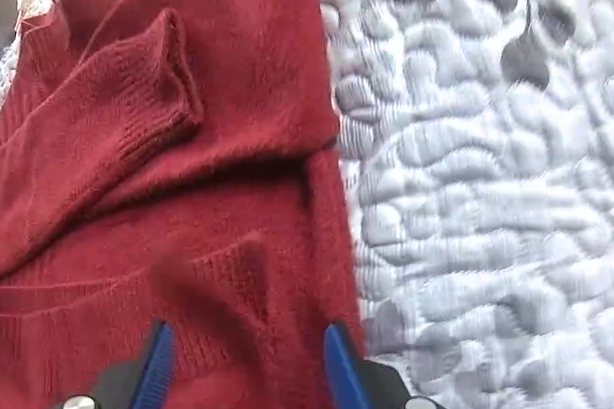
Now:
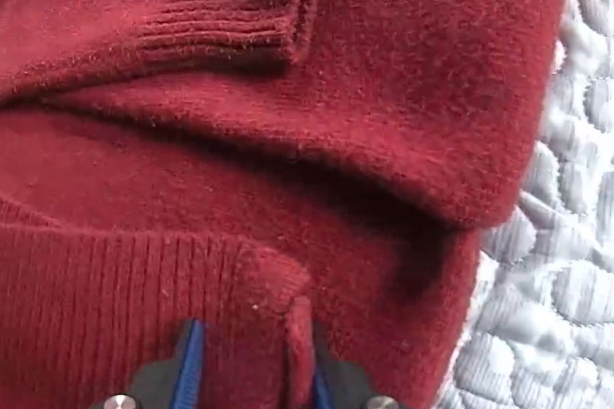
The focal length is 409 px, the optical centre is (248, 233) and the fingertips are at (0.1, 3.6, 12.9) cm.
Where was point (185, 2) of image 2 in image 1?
[133, 119]
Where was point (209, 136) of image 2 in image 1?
[176, 185]
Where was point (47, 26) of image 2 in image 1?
[65, 171]
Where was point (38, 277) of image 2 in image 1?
[123, 316]
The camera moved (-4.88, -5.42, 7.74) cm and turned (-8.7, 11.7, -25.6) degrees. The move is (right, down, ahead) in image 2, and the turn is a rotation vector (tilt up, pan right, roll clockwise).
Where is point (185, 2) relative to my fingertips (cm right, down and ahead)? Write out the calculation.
In image 1: (133, 119)
Lens distortion: noticeable, but triangulation still works here
Corrected for the turn = (133, 119) rotated by (8.7, -11.7, 25.6) degrees = (114, -26)
Shift in x = 114 - 185 = -71 px
Pixels from centre = 114 - 248 = -134 px
Depth = (focal length * move right - pixels from centre * move ahead) / shift = (409 * (-4.88) - (-134) * 7.74) / (-71) = (-1995.92 - (-1037.16)) / (-71) = -958.76 / (-71) = 13.5 cm
Right of the camera ≈ -2.4 cm
Down from the camera ≈ -8.7 cm
From the fingertips = (right, down, depth) - fingertips = (-2.4, -8.7, 13.5) - (0.1, 3.6, 12.9) = (-2.5, -12.3, 0.6) cm
Between the fingers? no
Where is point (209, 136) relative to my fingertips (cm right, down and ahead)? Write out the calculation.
In image 1: (176, 185)
Lens distortion: small
Corrected for the turn = (176, 185) rotated by (8.7, -11.7, 25.6) degrees = (130, 69)
Shift in x = 130 - 209 = -79 px
Pixels from centre = 130 - 248 = -118 px
Depth = (focal length * move right - pixels from centre * move ahead) / shift = (409 * (-4.88) - (-118) * 7.74) / (-79) = (-1995.92 - (-913.32)) / (-79) = -1082.6 / (-79) = 13.7 cm
Right of the camera = (x - centre x) * depth / focal length = (209 - 248) * 13.7 / 409 = -1.3 cm
Down from the camera = (y - centre y) * depth / focal length = (136 - 233) * 13.7 / 409 = -3.2 cm
From the fingertips = (right, down, depth) - fingertips = (-1.3, -3.2, 13.7) - (0.1, 3.6, 12.9) = (-1.4, -6.8, 0.8) cm
Between the fingers? no
